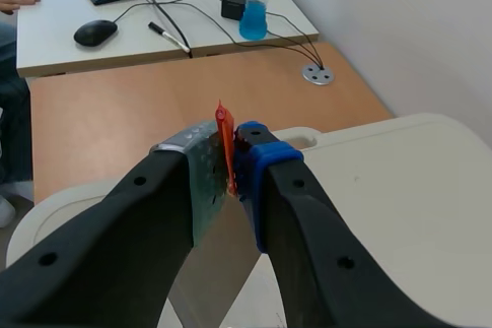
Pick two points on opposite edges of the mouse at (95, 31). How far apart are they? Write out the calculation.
Real size ≈ 9.1 cm
Edges: (78, 43), (111, 21)
Size in pixels = sqrt((111 - 78)^2 + (43 - 21)^2) = 40 px
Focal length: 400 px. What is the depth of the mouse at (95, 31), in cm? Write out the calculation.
Depth = focal length * real size / size in pixels = 400 * 9.1 / 40 = 91.0 cm
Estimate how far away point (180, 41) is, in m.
0.905
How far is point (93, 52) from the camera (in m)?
0.839
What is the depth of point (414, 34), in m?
0.756
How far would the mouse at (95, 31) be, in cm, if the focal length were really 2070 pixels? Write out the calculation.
Depth = focal length * real size / size in pixels = 2070 * 9.1 / 40 = 470.9 cm
